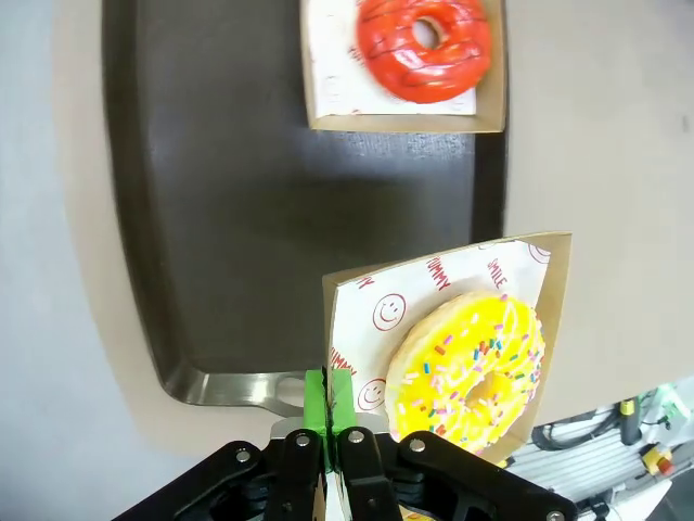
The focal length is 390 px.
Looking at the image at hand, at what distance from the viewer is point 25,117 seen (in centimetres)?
24.1

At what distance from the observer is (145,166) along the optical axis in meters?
0.269

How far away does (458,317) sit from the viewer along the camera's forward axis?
152 mm

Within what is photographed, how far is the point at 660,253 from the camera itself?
1.107 feet

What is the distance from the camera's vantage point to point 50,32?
0.217 meters

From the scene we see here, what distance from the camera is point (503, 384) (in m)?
0.177

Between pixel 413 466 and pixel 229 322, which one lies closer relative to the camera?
pixel 413 466

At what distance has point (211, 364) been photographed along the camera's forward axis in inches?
13.33

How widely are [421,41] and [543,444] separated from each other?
2.311 feet

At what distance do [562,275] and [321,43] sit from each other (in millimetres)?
204

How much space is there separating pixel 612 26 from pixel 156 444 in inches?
24.81

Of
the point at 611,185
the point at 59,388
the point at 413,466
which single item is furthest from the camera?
the point at 59,388

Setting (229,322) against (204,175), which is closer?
(204,175)

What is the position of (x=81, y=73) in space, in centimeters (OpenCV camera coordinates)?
(-20.4, -15.4, 23.6)

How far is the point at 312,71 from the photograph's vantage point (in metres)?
0.229

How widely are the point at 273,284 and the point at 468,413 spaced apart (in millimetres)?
187

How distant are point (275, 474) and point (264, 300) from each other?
0.772 feet

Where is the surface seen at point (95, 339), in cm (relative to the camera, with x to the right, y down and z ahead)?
(-23.6, 6.8, 32.5)

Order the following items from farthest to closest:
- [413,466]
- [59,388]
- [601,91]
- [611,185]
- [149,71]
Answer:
[59,388] → [611,185] → [601,91] → [149,71] → [413,466]

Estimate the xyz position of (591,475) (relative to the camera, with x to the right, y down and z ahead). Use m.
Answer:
(0.590, 0.487, 0.698)

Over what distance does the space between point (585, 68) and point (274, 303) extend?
0.340m

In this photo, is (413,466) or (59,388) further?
(59,388)

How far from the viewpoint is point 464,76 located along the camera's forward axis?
8.86 inches
